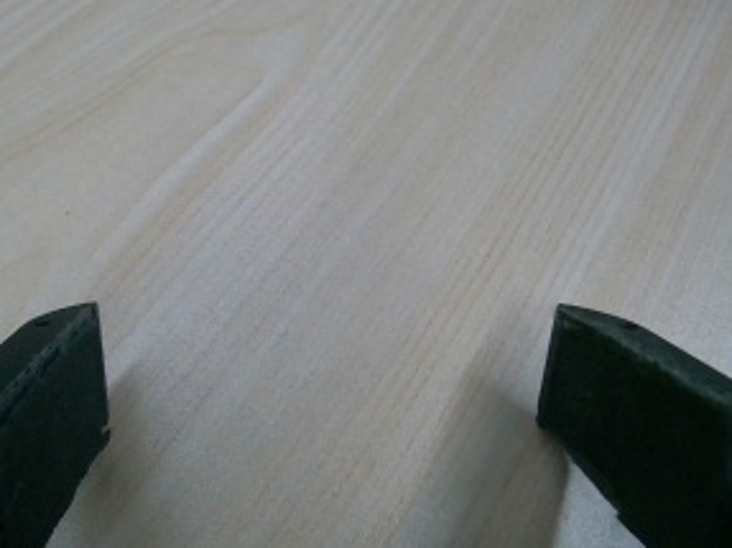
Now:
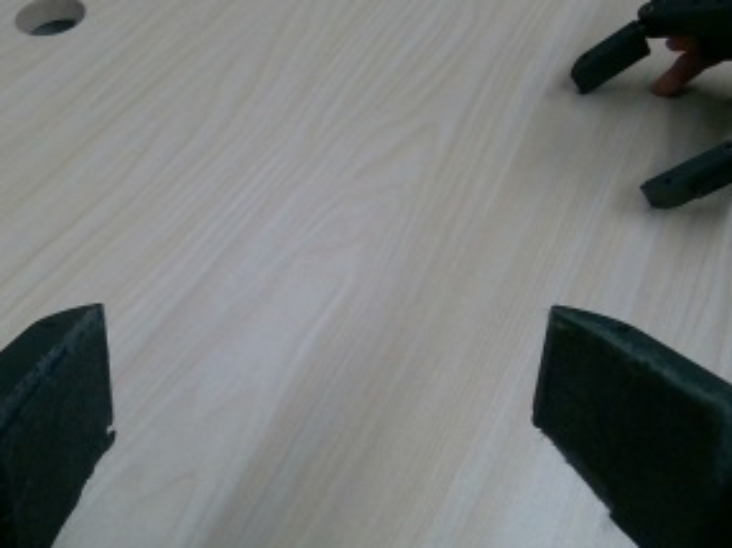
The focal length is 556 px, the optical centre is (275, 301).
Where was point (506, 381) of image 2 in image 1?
[563, 259]
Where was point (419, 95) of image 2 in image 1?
out of view
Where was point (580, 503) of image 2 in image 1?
hidden
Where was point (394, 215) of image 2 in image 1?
out of view
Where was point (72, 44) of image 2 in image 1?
out of view
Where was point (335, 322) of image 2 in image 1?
[236, 144]
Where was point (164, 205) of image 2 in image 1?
out of view
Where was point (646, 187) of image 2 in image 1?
moved
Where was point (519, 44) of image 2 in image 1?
out of view
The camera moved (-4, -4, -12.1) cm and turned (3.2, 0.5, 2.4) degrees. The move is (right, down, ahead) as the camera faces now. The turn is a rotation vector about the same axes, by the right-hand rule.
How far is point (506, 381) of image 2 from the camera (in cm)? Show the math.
Match in image 1: (563, 259)
Lens distortion: small
Corrected for the turn = (563, 259) rotated by (-3.2, -0.5, -2.4) degrees = (555, 278)
Shift in y = 278 - 381 = -103 px
Pixels from centre = 278 - 301 = -23 px
Depth = (focal length * move down - pixels from centre * move ahead) / shift = (556 * (-4) - (-23) * (-12.1)) / (-103) = (-2224 - 278.3) / (-103) = -2502.3 / (-103) = 24.3 cm
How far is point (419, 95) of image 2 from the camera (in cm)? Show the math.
Match in image 1: out of view, so can't triangulate
Estimated depth ~ 34.3 cm
